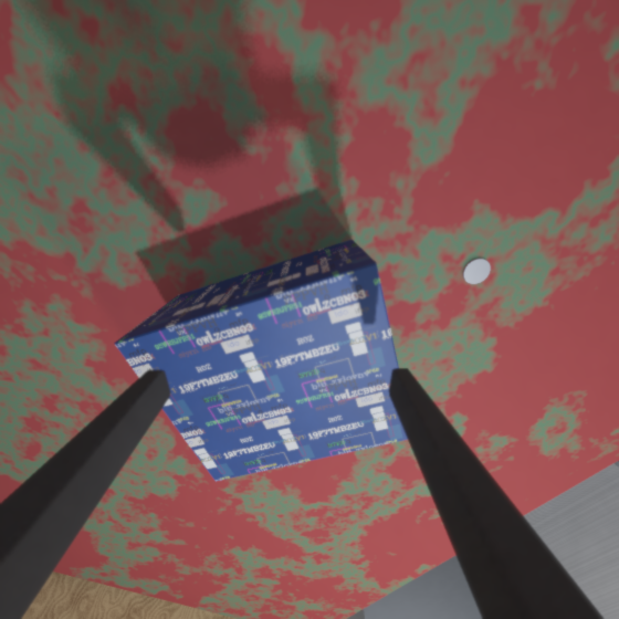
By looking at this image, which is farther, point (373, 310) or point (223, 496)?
point (223, 496)

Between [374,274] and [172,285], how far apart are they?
0.148 m

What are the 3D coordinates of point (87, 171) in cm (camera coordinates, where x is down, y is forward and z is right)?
(-8.5, 15.6, -13.6)

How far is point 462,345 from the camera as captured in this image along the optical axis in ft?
0.679

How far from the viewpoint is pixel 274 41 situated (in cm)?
13.2

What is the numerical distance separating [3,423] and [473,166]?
446 millimetres

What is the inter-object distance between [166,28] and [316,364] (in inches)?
7.43

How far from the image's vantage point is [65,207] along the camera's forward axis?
0.164 meters

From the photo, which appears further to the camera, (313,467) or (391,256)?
(313,467)

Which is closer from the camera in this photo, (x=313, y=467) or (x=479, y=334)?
(x=479, y=334)

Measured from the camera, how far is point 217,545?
0.329m

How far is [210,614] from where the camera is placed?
1.348 ft

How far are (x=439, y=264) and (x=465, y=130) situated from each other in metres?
0.079

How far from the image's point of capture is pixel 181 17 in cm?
12.8

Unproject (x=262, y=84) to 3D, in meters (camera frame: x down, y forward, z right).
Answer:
(-0.123, 0.139, -0.026)

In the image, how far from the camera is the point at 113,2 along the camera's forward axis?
126 millimetres

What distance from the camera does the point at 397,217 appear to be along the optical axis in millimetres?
167
